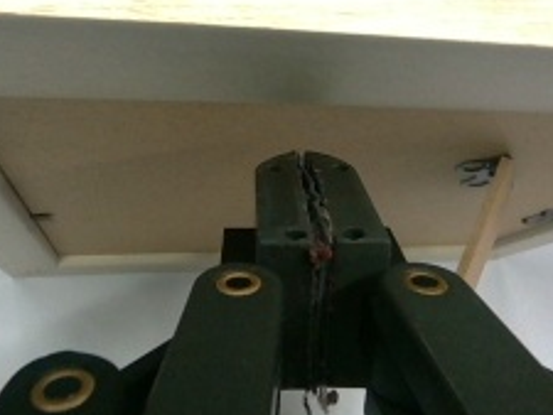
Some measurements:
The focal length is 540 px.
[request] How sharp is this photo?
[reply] It is rather soft and low in resolution, with little fine detail.
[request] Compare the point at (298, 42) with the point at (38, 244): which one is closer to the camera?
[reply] the point at (298, 42)
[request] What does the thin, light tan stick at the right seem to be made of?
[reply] Wood
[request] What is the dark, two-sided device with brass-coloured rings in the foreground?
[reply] A robot gripper
